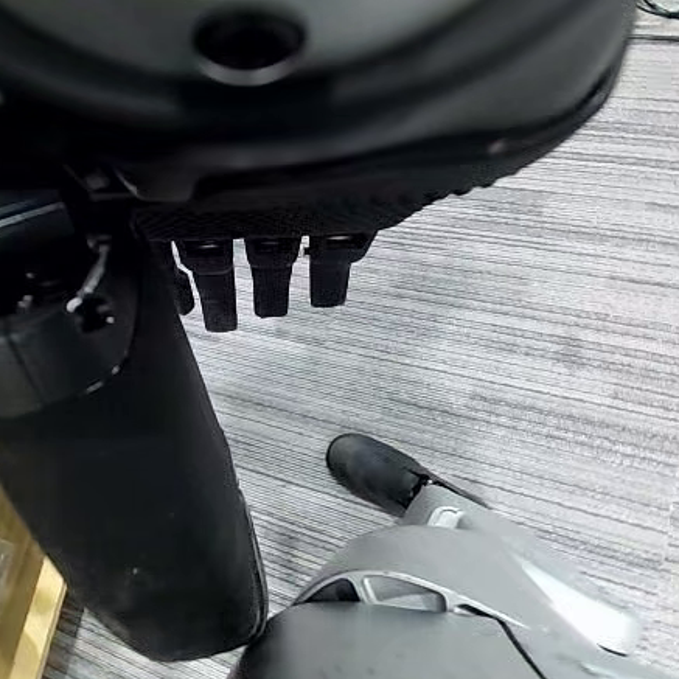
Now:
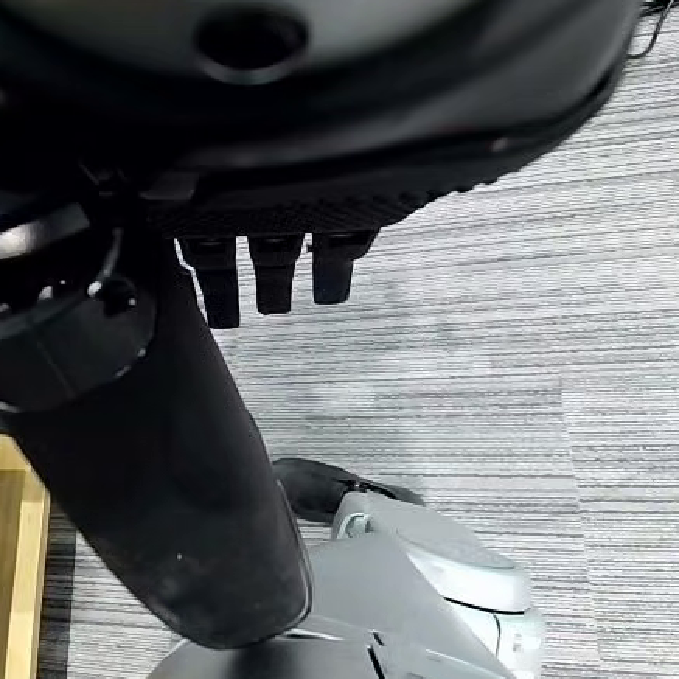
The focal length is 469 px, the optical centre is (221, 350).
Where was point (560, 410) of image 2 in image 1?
[674, 462]
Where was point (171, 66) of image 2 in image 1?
on the gripper
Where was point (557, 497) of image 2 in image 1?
[641, 549]
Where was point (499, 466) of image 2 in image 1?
[588, 502]
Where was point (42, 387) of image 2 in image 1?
on the gripper
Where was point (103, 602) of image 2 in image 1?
hidden
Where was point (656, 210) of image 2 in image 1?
out of view
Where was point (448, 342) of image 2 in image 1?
[570, 359]
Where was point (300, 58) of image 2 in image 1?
on the gripper
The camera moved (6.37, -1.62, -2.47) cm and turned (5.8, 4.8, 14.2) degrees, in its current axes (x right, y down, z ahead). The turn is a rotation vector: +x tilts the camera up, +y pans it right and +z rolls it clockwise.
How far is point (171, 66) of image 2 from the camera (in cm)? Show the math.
In image 1: it moves with the camera, so can't triangulate
Depth by eye: about 4.5 cm
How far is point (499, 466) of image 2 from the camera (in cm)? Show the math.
In image 1: (588, 502)
Lens distortion: small
With the camera's turn undone = (588, 502) rotated by (-5.8, -4.8, -14.2) degrees = (568, 456)
Shift in x = 568 - 499 = 69 px
Pixels from centre = 568 - 221 = 347 px
Depth = (focal length * move right - pixels from centre * move ahead) / shift = (469 * 6.37 - 347 * (-2.47)) / 69 = (2987.53 - (-857.09)) / 69 = 3844.62 / 69 = 55.7 cm
